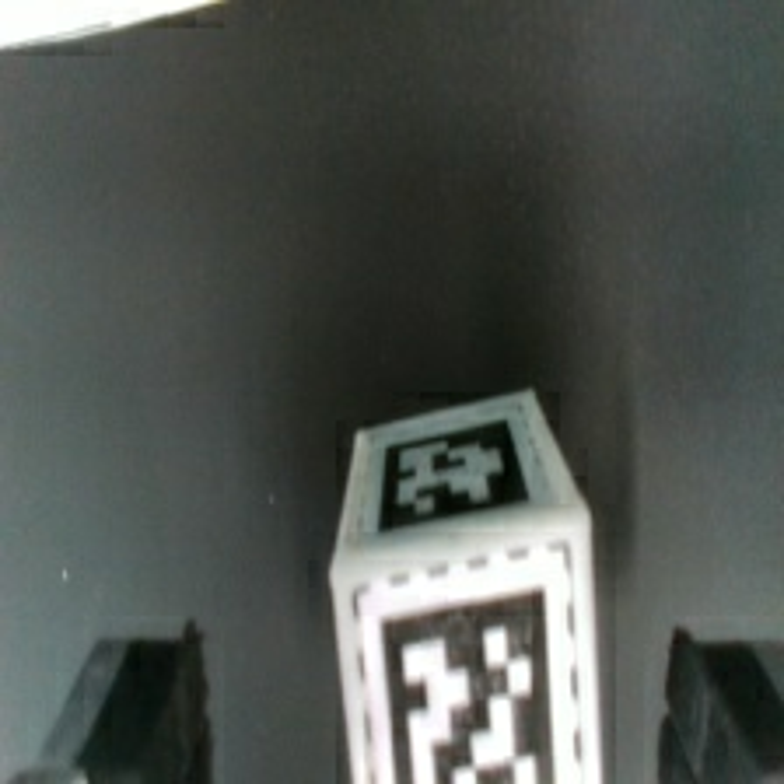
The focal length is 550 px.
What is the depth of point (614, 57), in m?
0.086
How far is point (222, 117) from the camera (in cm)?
8.9
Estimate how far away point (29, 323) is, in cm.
9.4
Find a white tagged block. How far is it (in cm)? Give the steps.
Location: (463, 568)
Edge pixels: (334, 596), (592, 586)
Span in the image = √((592 - 334)² + (596 - 586)²) = 258 px
True span ≈ 3.1 cm
Distance from the camera = focal length · true span / span in the image = 550 · 3.1 / 258 = 6.6 cm
